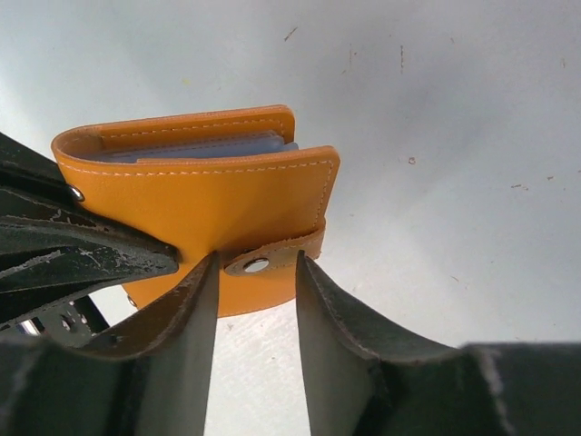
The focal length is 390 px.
Q: Which has more distance from the camera: the point at (101, 319) or the point at (448, 23)? Return JSON.
A: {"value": "point at (101, 319)"}
Q: Which has more distance from the camera: the point at (511, 27) or the point at (283, 383)? Return JSON.
A: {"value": "point at (283, 383)"}
Q: Which has more distance from the camera: the point at (237, 142) or the point at (578, 43)? Return JSON.
A: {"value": "point at (578, 43)"}
